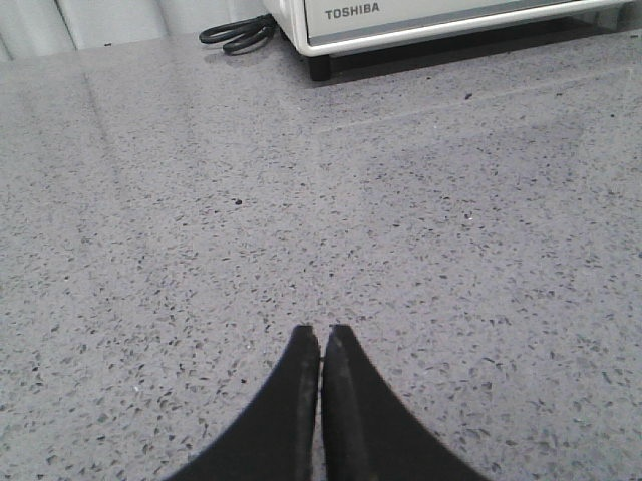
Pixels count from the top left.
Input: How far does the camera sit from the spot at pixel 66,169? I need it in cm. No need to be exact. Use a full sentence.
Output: The spot at pixel 66,169 is at a depth of 32 cm.
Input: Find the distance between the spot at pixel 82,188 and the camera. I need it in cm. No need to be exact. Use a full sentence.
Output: In camera coordinates, the spot at pixel 82,188 has a depth of 30 cm.
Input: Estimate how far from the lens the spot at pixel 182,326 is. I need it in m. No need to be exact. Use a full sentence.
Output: The depth of the spot at pixel 182,326 is 0.19 m.
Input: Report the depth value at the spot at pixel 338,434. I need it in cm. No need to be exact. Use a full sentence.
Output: The camera is separated from the spot at pixel 338,434 by 8 cm.
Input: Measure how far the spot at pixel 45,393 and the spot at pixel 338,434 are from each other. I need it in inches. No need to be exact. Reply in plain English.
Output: Straight-line distance, the spot at pixel 45,393 to the spot at pixel 338,434: 6 in.
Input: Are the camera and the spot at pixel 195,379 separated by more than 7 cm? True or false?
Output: True
